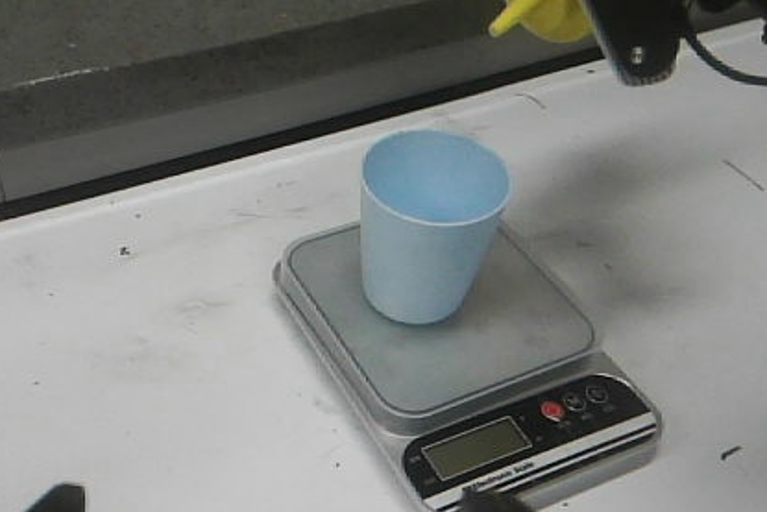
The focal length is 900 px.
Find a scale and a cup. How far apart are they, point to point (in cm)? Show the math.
Scale: at (501, 398), depth ≈ 47.5 cm
Cup: at (437, 189), depth ≈ 48.0 cm
Offset in the image plane ≈ 11.5 cm
Depth offset = 48.0 − 47.5 = 0.5 cm
Straight-line distance = √(offset in the image plane² + depth offset²) = √(11.5² + 0.5²) = 11.5 cm
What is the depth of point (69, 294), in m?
0.553
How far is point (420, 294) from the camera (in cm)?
46.8
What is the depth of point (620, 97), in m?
0.726
